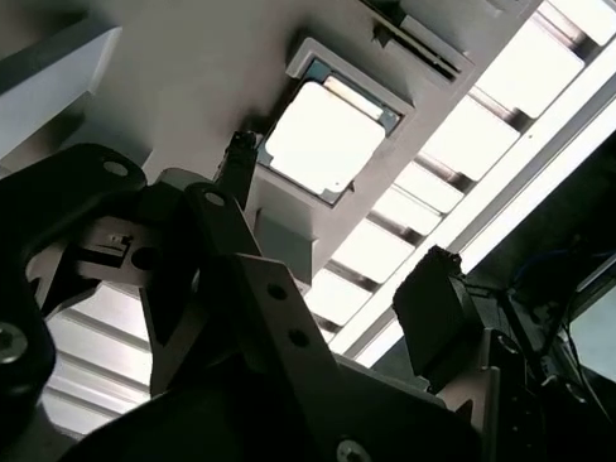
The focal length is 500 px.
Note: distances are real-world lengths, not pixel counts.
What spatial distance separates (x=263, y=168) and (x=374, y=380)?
6.33 inches

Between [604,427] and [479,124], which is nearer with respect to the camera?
[604,427]

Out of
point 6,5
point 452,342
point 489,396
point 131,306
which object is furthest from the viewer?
point 131,306

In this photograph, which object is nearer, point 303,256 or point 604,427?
point 604,427

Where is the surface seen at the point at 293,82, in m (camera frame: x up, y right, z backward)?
(0.066, -0.006, -0.225)

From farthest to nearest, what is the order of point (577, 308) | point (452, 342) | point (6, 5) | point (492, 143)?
1. point (577, 308)
2. point (492, 143)
3. point (6, 5)
4. point (452, 342)

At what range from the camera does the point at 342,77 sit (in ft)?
0.70

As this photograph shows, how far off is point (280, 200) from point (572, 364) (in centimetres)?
105.7

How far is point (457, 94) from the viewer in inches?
8.95

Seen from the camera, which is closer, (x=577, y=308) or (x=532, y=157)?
(x=532, y=157)

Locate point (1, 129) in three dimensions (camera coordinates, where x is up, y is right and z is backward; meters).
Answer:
(0.030, -0.090, -0.146)

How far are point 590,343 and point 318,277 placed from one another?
4.183 ft

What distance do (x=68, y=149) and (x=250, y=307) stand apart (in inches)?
2.11

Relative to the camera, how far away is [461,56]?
19.7cm

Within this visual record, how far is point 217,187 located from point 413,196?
0.17m

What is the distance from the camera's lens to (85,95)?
22.9 cm

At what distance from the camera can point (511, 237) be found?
1.28 m

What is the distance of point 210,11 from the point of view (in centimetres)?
21.0

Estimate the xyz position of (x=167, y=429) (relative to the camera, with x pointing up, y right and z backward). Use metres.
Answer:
(-0.026, -0.018, -0.063)

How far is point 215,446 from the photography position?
0.06 meters

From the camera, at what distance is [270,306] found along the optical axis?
0.08m

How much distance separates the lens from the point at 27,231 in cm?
7.9

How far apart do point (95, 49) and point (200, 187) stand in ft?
0.41
